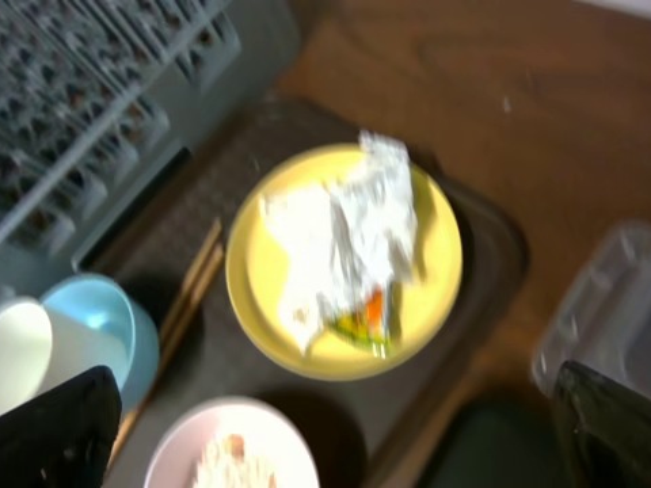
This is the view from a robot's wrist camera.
Prompt: the depth at point [366, 251]?
Response: Point [366, 251] sits about 32.6 cm away.

Prompt: What's the depth to point [373, 186]?
Response: I'd estimate 33.9 cm.

Prompt: What's the camera depth reading for point [105, 443]?
Response: It's about 9.3 cm away.

Prompt: From this vantage point, how far off is point [594, 201]?
Response: It's about 33.5 cm away.

Prompt: What distance separates point [214, 433] from the camera?
Response: It's about 32.1 cm away.

Prompt: depth from camera for point [128, 423]
Response: Estimated at 35.4 cm.

